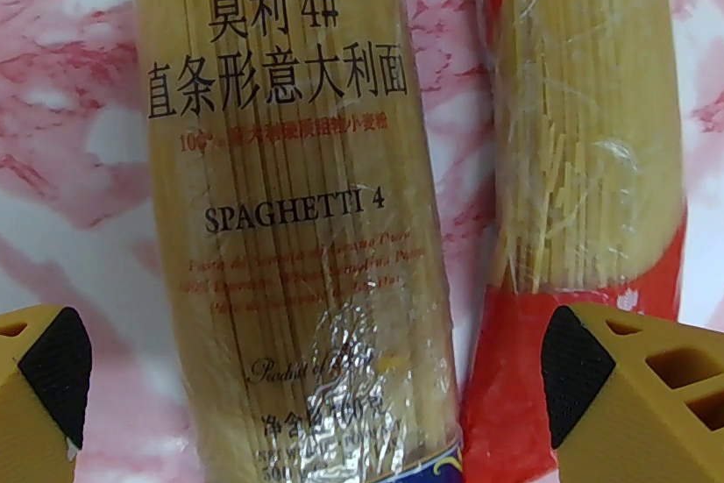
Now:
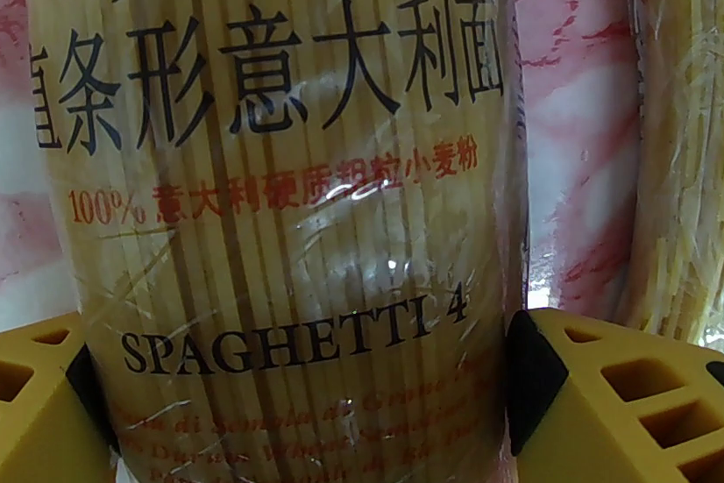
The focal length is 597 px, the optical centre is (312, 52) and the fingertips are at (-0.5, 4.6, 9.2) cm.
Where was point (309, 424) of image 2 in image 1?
[302, 260]
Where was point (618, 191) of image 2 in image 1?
[484, 169]
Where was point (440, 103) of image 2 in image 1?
[366, 94]
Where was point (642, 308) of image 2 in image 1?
[502, 233]
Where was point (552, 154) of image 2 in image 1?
[438, 143]
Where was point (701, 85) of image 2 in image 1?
[523, 93]
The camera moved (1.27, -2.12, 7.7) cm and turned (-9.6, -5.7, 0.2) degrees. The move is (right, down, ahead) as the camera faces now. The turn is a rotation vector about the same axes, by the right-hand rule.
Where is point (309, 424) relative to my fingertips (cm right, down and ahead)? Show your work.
Same point in image 1: (302, 260)
Lens distortion: too large to triangulate
Depth by eye ≈ 6.5 cm
Right of the camera ≈ 0.0 cm
Down from the camera ≈ 4.8 cm
From the fingertips = (right, down, depth) − fingertips = (0.0, 4.8, 6.5) − (-0.5, 4.6, 9.2) = (0.5, 0.2, -2.7) cm
If I closed now, would that point be between the fingertips? maybe
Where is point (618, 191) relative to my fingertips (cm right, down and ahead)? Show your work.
Same point in image 1: (484, 169)
Lens distortion: too large to triangulate
Depth by eye ≈ 10.3 cm
Right of the camera ≈ 6.0 cm
Down from the camera ≈ 2.7 cm
From the fingertips = (right, down, depth) − fingertips = (6.0, 2.7, 10.3) − (-0.5, 4.6, 9.2) = (6.5, -1.9, 1.1) cm
If I closed now, would that point be between the fingertips? no
